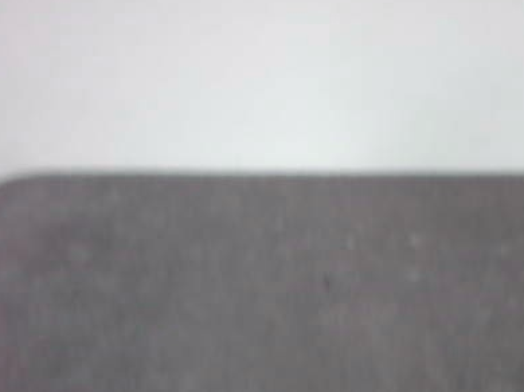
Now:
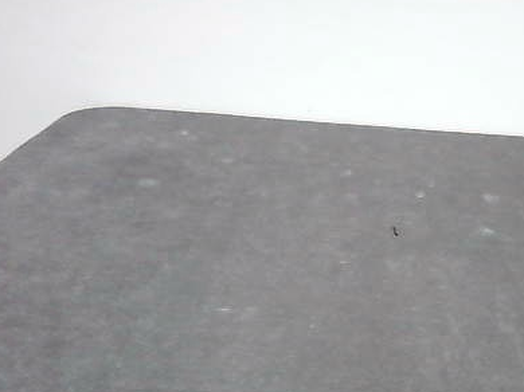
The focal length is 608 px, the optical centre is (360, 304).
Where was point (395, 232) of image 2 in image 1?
[327, 284]
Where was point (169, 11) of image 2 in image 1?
[92, 78]
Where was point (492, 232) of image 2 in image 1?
[418, 276]
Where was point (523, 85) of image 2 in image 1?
[440, 128]
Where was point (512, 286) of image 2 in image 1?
[439, 330]
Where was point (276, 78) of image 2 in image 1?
[203, 135]
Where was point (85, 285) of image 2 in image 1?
[23, 368]
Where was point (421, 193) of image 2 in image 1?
[350, 242]
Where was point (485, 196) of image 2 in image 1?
[411, 240]
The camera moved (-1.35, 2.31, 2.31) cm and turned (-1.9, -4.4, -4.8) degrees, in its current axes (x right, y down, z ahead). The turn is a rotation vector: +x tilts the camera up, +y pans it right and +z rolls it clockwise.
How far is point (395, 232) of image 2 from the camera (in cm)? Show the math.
In image 1: (327, 284)
Lens distortion: small
With the camera's turn undone = (327, 284) rotated by (1.9, 4.4, 4.8) degrees = (376, 263)
Disparity in y = 263 - 232 = 31 px
Pixels from centre = 263 - 304 = -41 px
Depth = (focal length · move down - pixels from centre · move ahead) / disparity = (608 · 2.31 - (-41) · 2.31) / 31 = (1404.48 - (-94.71)) / 31 = 1499.19 / 31 = 48.4 cm
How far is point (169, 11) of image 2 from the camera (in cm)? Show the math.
In image 1: (92, 78)
Lens distortion: small
With the camera's turn undone = (92, 78) rotated by (1.9, 4.4, 4.8) degrees = (163, 42)
Disparity in y = 42 - 11 = 31 px
Pixels from centre = 42 - 304 = -262 px
Depth = (focal length · move down - pixels from centre · move ahead) / disparity = (608 · 2.31 - (-262) · 2.31) / 31 = (1404.48 - (-605.22)) / 31 = 2009.7 / 31 = 64.8 cm
